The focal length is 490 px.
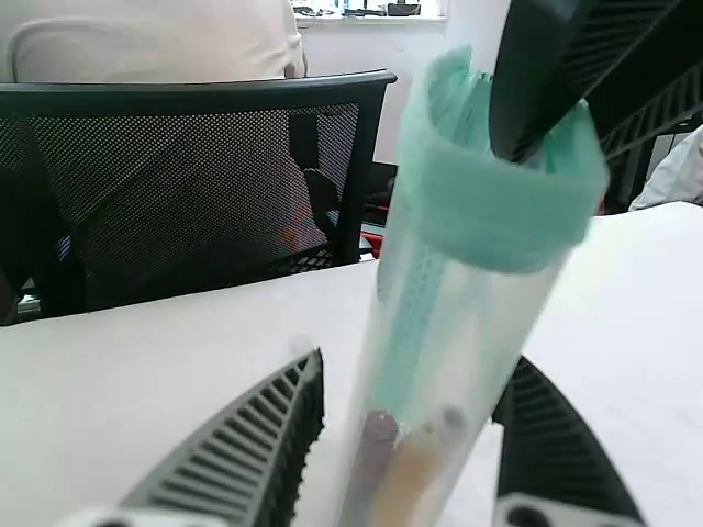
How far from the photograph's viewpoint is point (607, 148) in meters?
0.127

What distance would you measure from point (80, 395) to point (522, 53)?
36.4cm

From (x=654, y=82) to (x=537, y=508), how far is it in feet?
0.313

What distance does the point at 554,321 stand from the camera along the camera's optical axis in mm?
370

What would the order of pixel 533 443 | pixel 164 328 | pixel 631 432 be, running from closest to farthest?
pixel 533 443 < pixel 631 432 < pixel 164 328

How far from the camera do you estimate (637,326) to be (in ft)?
1.167

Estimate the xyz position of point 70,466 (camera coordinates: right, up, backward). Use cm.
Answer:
(-16.7, -11.8, -29.4)

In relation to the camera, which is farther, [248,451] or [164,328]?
[164,328]

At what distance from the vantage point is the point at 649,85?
0.368 ft

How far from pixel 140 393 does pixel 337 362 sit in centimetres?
13.8

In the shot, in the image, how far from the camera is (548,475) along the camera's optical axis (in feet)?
0.271

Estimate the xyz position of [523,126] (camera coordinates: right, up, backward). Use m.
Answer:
(0.035, 0.028, -0.102)

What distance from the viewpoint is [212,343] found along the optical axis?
1.276 feet

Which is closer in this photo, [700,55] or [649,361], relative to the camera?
[700,55]

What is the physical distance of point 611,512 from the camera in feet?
0.243

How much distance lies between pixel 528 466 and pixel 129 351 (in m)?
0.369

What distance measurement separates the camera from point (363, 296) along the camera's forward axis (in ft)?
1.397

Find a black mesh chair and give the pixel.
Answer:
[199,165]
